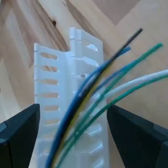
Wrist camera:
hey which is further back, pixel (97, 95) or pixel (24, 26)
=> Pixel (24, 26), by depth.
From the camera, how far is pixel (113, 92)?
=> I'd say 14.7 centimetres.
Distance from pixel (28, 134) to pixel (24, 26)?
=> ~21.7 centimetres
So how far away from us is pixel (158, 146) in this picture?
=> Looks like 6.4 centimetres.
From this vantage point, how far off is pixel (87, 15)?
=> Approximately 17.0 centimetres.
Please give distance of pixel (158, 146) from pixel (113, 92).
=> About 8.5 centimetres apart.
Quick sanity check: pixel (136, 129) more than 3 centimetres out from the camera?
=> Yes
